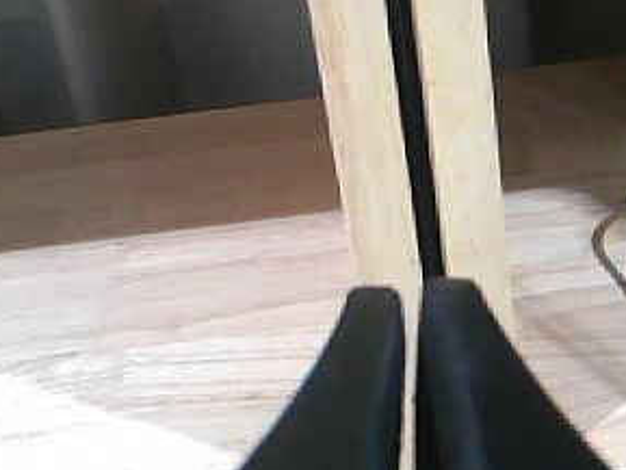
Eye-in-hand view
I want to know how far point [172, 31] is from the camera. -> 661 millimeters
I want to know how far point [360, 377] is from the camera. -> 96 millimeters
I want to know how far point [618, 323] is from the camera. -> 386 millimeters
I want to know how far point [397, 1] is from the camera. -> 220 millimeters
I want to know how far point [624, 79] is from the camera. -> 548 millimeters
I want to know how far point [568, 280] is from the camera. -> 412 millimeters
